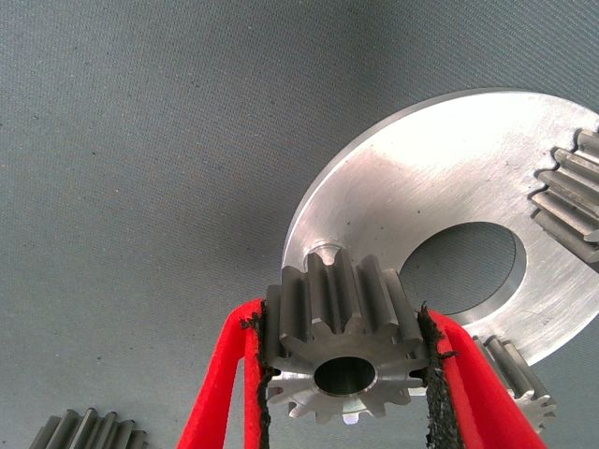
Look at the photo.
To spot the round plate near (454,159) near the beginning of an edge-to-edge sweep of the photo, should the sweep begin at the left or right edge? Return JSON.
=> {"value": "right"}
Reading the photo right to left like a line of Arabic text, do you come to the round plate near (454,159) before or after the photo's centre? Return JSON.
=> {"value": "before"}
